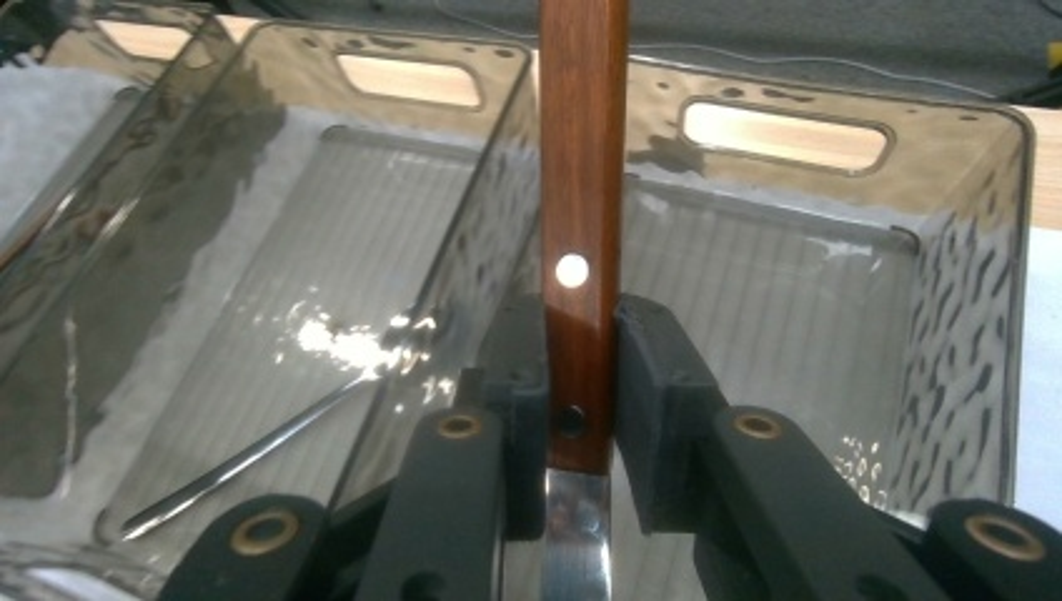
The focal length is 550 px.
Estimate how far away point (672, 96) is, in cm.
23.7
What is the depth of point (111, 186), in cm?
26.0
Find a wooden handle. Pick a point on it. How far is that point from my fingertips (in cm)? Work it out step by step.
Where the fingertips would meet: at (573, 332), depth ≈ 11.2 cm
Wooden handle: at (579, 143), depth ≈ 8.0 cm
Forward = object depth − fingertip depth = 8.0 − 11.2 = -3.2 cm
Right of the fingertips ≈ -0.2 cm
Down from the fingertips ≈ -3.0 cm
Straight-line distance = √(forward² + right² + down²) = √((-3.2)² + (-0.2)² + (-3.0)²) = 4.4 cm
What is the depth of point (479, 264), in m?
0.234
